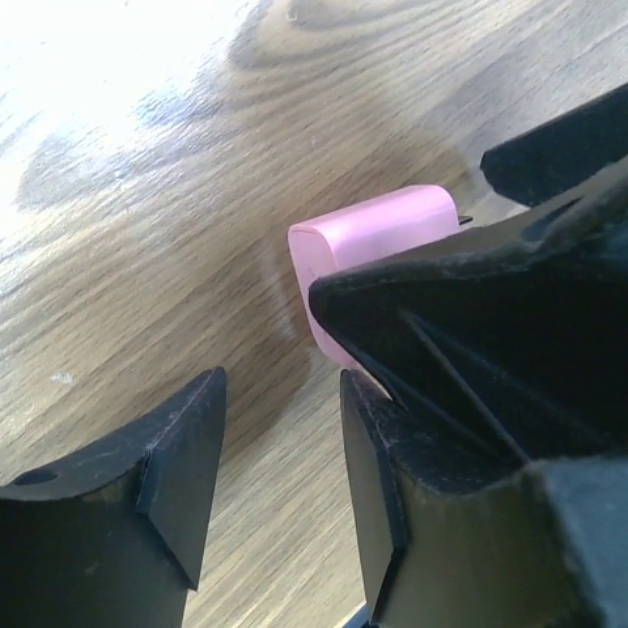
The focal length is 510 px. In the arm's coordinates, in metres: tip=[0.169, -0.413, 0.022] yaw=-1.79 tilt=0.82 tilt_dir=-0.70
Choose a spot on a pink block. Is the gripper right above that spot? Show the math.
Pink block: pixel (393, 223)
Going straight down, the gripper lands at: (268, 368)
Offset right in the picture ≈ 0.025 m
Offset up in the picture ≈ 0.044 m
Picture right, in the arm's axes = (cos(yaw), sin(yaw)) = (cos(-1.79), sin(-1.79)) = (-0.217, -0.976)
Picture up, in the arm's axes = (-sin(yaw), cos(yaw)) = (0.976, -0.217)
Move = offset right * picture right + offset up * picture up = 0.025 * (-0.217, -0.976) + 0.044 * (0.976, -0.217) = (0.038, -0.034) m
Target = tip + move = (0.169, -0.413) + (0.038, -0.034) = (0.207, -0.447) m
Length of the move = sqrt(0.038^2 + (-0.034)^2) = 0.051 m
Lined up (within 0.02 m)? 0.051 >= 0.02, so no
